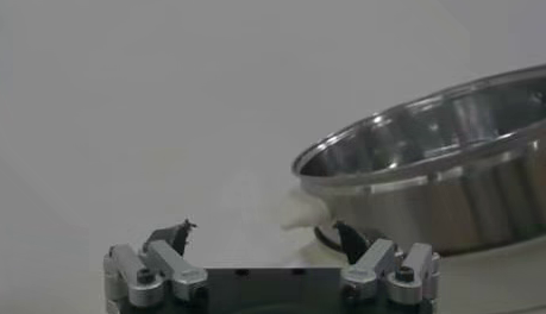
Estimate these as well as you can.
Query: Can you tell me whether the steamer located at (x=481, y=170) or the surface at (x=111, y=223) is closer to the camera?
Result: The steamer located at (x=481, y=170)
Query: What depth would a depth sensor at the camera report for the surface at (x=164, y=16)?
Result: 63.1 centimeters
Query: Length of the straight line joining the surface at (x=459, y=198) and the steamer located at (x=481, y=170)?
Result: 2.4 centimeters
Query: how far away is the surface at (x=341, y=58) from the surface at (x=424, y=200)
Result: 45.9 centimeters
Query: Using depth, how far is the surface at (x=164, y=16) from the surface at (x=111, y=223)?
Result: 36.6 centimeters
